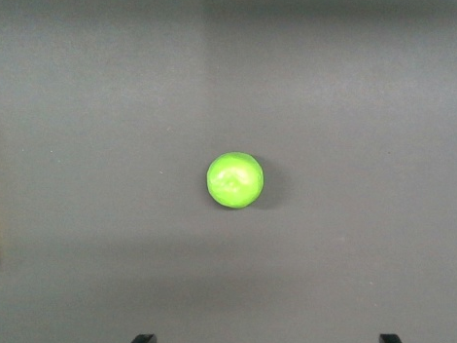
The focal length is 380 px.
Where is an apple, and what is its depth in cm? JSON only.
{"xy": [233, 180], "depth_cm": 49.4}
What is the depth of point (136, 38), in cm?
52.2
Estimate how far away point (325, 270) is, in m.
0.593
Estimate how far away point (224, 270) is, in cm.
59.4
